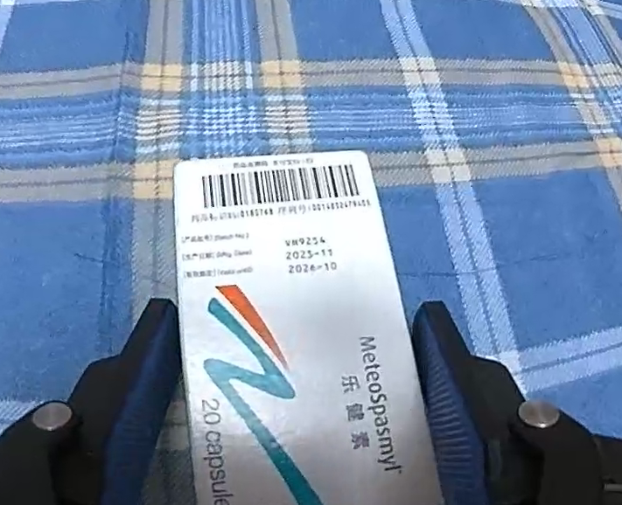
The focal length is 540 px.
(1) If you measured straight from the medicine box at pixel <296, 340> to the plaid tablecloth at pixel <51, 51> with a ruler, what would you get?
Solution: About 0.126 m apart.
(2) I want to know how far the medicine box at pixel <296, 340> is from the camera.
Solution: Roughly 0.113 m.
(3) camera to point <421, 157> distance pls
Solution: Roughly 0.158 m from the viewpoint.
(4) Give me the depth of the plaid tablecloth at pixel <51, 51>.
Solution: 0.155 m or so.
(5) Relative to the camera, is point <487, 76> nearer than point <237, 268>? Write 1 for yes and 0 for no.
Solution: 0
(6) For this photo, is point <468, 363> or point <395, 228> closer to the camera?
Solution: Going with point <468, 363>.
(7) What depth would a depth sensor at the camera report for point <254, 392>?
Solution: The camera is 0.108 m from point <254, 392>.
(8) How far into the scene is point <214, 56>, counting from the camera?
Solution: I'd estimate 0.164 m.
